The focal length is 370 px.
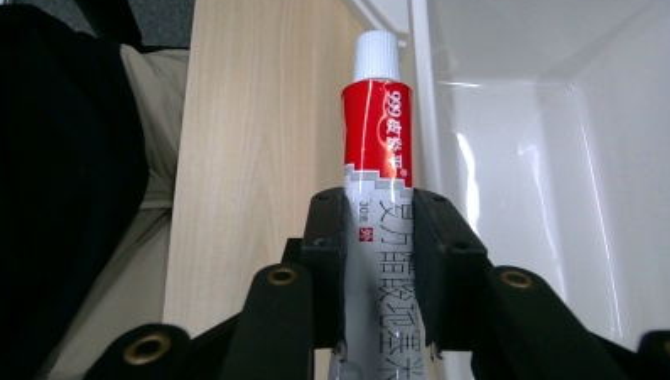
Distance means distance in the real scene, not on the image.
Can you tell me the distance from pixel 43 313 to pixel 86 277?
40 mm

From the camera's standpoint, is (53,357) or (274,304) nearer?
(274,304)

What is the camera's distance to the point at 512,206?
286 mm

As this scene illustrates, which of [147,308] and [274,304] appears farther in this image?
[147,308]

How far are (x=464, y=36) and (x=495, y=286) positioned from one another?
0.248 metres

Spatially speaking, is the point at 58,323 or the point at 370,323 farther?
the point at 58,323

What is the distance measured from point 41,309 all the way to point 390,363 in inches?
13.77

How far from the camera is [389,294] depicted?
8.3cm

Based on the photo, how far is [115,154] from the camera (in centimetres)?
34.1

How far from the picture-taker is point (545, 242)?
27.9 cm

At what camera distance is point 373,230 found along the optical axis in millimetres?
90

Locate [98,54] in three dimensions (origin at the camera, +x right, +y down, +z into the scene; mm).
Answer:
(-250, -143, 390)

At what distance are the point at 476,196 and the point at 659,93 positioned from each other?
140mm

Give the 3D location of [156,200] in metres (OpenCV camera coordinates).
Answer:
(-0.185, 0.011, 0.381)

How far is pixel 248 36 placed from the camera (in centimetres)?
32.2

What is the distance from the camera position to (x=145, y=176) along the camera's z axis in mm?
370

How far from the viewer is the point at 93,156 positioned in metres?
0.329
